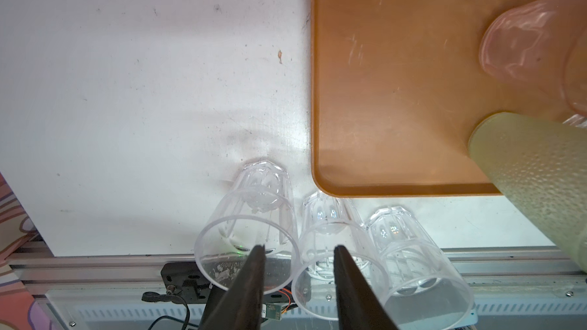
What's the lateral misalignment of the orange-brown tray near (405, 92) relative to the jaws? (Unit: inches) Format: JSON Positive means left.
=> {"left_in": -4.1}
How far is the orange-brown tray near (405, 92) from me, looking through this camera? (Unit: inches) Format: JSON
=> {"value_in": 8.3}
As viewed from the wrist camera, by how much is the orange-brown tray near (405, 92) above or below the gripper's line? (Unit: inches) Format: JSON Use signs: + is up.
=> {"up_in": 1.1}
